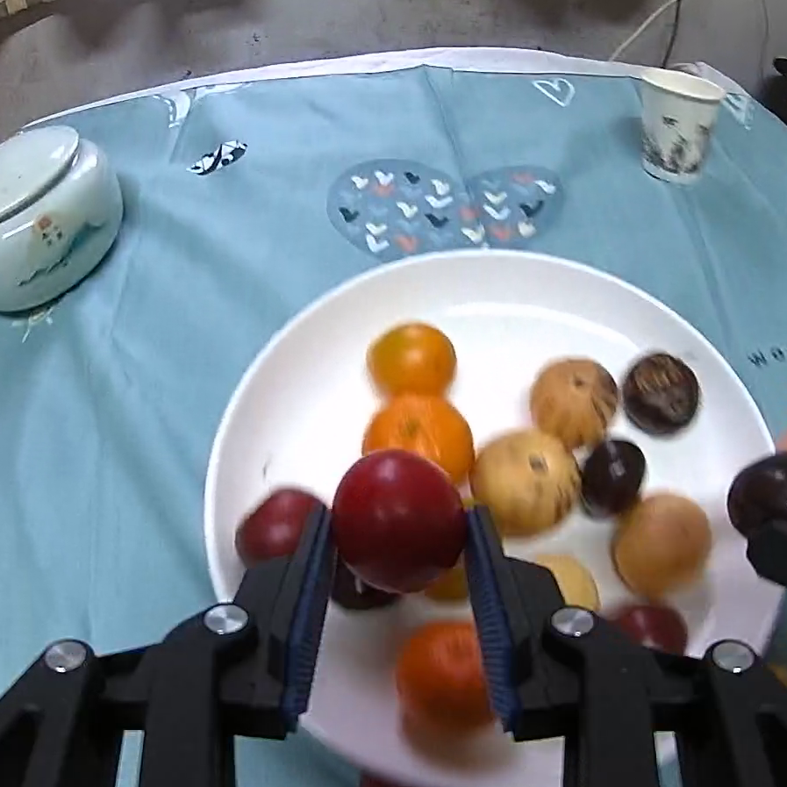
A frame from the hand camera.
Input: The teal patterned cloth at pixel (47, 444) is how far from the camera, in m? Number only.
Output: 0.242
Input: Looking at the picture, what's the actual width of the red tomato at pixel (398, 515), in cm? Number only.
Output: 2.8
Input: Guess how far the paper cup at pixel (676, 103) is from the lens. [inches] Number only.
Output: 12.9
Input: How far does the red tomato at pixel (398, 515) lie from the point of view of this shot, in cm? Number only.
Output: 10.7
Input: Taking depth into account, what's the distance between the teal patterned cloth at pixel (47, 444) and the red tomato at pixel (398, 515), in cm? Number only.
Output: 23.0
